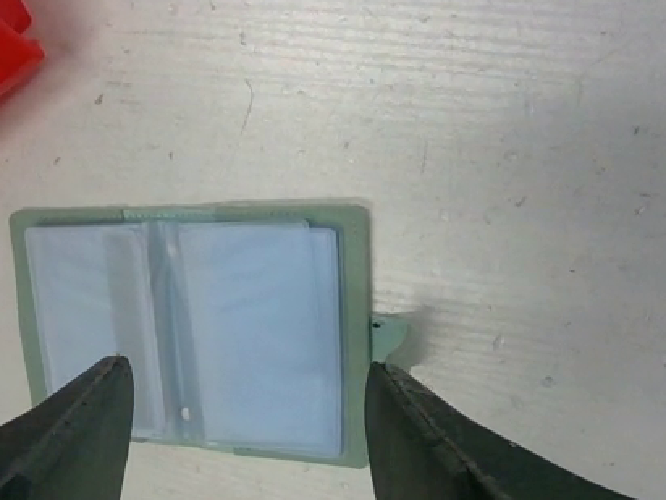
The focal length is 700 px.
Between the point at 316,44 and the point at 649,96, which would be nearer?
the point at 649,96

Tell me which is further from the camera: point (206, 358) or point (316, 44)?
point (206, 358)

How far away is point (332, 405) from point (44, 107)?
0.565 feet

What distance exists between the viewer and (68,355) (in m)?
0.31

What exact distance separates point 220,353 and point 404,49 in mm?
137

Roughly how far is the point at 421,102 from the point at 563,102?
46 mm

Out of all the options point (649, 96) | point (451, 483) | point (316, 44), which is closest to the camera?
point (451, 483)

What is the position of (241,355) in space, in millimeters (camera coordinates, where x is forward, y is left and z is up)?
(282, 38, -43)

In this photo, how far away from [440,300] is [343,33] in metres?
0.10

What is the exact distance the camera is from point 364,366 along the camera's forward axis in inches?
10.54

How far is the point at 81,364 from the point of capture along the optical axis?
0.31 m

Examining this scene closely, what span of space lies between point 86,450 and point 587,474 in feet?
0.68

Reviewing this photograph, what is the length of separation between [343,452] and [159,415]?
84 mm

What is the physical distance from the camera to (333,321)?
0.27 m

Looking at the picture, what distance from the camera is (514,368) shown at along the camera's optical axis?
0.26 m

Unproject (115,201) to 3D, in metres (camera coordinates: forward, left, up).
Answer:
(0.289, 0.092, 0.020)

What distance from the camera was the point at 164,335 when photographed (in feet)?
0.96

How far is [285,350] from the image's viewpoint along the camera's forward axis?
0.905ft

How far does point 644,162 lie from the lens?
23.6 cm

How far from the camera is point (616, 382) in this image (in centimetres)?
25.1

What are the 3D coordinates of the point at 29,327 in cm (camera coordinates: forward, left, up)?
(31.3, 14.1, -3.6)

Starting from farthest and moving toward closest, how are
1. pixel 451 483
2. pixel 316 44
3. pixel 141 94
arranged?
pixel 141 94 > pixel 316 44 > pixel 451 483

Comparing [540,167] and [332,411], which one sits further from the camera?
[332,411]
